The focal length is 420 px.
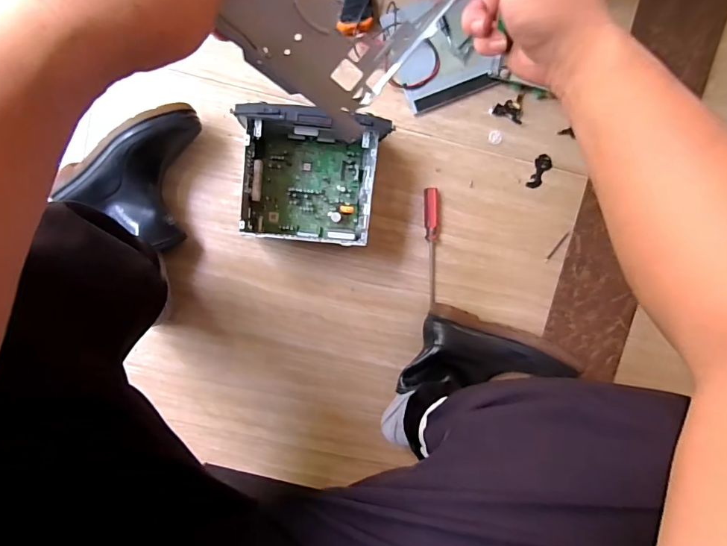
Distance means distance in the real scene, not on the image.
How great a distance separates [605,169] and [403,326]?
44.6cm

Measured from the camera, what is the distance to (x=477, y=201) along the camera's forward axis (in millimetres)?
731

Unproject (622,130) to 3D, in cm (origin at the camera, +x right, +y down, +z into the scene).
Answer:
(16.3, -9.0, 29.2)

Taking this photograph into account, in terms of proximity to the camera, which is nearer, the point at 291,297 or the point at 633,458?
the point at 633,458

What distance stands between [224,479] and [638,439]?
637mm

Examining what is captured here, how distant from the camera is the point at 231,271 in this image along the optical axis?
0.67 meters

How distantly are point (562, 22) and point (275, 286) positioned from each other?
0.51m

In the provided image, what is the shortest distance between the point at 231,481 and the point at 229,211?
0.46m

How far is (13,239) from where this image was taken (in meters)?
0.18

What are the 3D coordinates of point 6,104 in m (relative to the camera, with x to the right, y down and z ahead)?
(-0.139, -0.066, 0.151)

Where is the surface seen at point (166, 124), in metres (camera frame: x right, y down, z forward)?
(-0.277, -0.208, 0.569)

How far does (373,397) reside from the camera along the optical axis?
0.71m

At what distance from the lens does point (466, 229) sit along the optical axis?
73.1cm

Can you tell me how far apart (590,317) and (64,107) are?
32.28 inches

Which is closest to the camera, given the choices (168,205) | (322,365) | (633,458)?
(633,458)

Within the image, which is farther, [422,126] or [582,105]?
[422,126]

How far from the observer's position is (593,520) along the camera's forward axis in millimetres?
277

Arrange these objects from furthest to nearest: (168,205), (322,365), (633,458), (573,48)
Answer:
(322,365)
(168,205)
(573,48)
(633,458)

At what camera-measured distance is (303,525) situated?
0.39 meters

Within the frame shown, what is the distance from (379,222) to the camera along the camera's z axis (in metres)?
0.70

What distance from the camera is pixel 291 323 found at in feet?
2.27

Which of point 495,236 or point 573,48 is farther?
point 495,236
